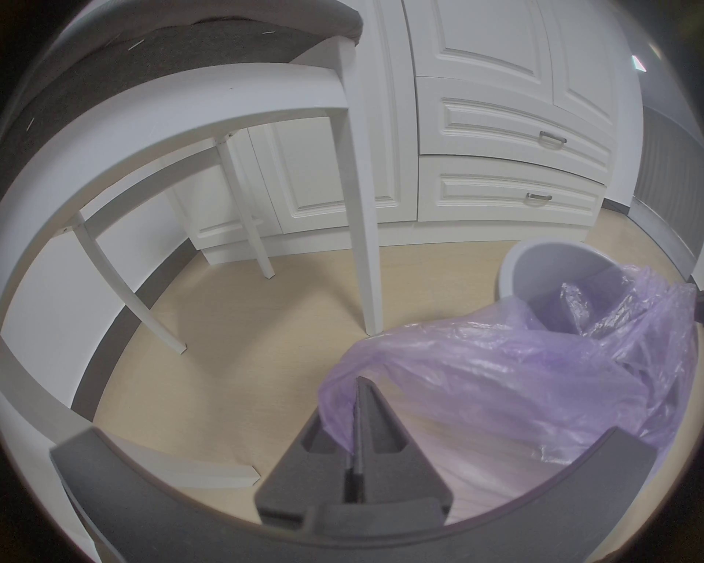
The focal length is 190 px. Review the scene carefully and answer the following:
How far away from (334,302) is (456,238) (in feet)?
1.387

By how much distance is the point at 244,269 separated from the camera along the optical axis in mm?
607

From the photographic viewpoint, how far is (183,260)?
71.1 cm

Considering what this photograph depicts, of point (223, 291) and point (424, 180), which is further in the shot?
point (223, 291)

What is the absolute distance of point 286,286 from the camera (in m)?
0.508

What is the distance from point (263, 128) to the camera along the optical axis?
1.157ft

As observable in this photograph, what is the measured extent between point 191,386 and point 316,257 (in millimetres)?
484

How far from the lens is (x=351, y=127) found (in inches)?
5.40

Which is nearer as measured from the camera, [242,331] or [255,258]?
[242,331]

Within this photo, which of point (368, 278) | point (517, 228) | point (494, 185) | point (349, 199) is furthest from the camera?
point (517, 228)

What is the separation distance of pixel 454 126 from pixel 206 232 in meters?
0.800

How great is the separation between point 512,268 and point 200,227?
799mm

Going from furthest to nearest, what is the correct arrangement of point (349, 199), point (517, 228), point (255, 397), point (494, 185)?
1. point (517, 228)
2. point (494, 185)
3. point (255, 397)
4. point (349, 199)

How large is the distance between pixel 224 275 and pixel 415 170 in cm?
68.6

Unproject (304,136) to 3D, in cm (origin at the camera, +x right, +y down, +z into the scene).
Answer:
(-11.2, -34.3, 37.1)

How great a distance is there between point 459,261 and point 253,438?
61.5cm

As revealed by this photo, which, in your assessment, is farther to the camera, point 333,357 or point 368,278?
point 333,357

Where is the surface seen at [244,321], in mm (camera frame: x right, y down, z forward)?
(-270, 98, 434)

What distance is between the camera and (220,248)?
0.617 metres

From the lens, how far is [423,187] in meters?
0.442

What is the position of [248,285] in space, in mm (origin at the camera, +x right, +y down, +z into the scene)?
(-315, 10, 536)

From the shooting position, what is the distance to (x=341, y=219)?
0.519m

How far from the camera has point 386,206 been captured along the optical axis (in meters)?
0.487
